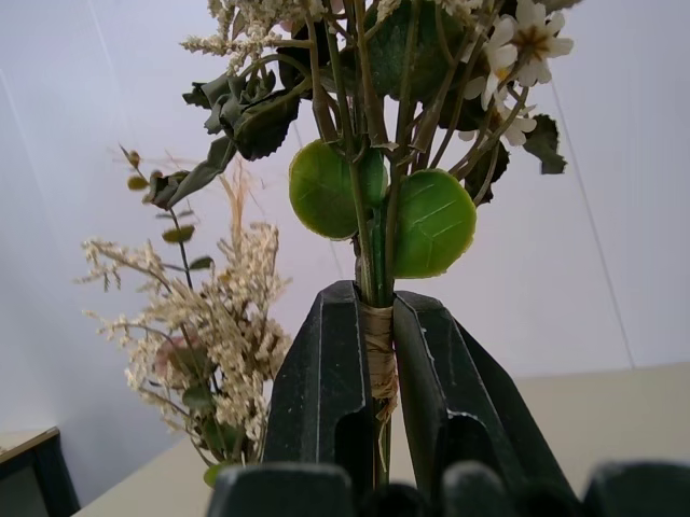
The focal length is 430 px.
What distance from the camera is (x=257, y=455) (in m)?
0.270

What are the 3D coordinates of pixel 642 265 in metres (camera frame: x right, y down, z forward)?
(0.394, 0.010, 0.548)

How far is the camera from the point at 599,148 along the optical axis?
54.5cm

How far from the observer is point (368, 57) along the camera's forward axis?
0.297ft

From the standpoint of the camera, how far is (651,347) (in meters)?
0.558

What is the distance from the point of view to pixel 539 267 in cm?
60.2

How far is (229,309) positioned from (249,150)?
0.154m

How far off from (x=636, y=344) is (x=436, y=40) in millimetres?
628

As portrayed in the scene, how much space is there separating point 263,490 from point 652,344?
66.8 cm

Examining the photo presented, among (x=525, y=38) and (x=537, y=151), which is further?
(x=537, y=151)

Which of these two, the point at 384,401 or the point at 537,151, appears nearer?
the point at 384,401

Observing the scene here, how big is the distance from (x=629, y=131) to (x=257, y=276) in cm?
51.7

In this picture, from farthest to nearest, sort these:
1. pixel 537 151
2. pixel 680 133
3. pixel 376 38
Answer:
pixel 680 133 → pixel 537 151 → pixel 376 38

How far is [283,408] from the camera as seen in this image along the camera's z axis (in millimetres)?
63

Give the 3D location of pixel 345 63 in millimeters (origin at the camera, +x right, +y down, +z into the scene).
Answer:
(1, -44, 95)

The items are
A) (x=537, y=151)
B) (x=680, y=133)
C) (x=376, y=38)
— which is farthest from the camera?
(x=680, y=133)

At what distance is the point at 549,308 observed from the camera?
60.5 centimetres

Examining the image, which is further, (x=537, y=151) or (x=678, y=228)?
(x=678, y=228)

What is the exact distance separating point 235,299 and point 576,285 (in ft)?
1.663

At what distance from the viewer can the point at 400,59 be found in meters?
0.091

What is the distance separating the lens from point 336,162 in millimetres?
98

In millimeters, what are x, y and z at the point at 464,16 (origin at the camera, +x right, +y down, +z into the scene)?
(26, -51, 89)
